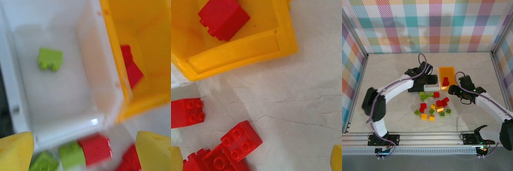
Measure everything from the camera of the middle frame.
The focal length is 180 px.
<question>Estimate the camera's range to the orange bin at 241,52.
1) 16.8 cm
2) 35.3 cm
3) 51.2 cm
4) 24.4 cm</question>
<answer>1</answer>
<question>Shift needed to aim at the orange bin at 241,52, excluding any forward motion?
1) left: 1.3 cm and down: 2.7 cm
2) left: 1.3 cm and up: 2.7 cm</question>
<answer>2</answer>
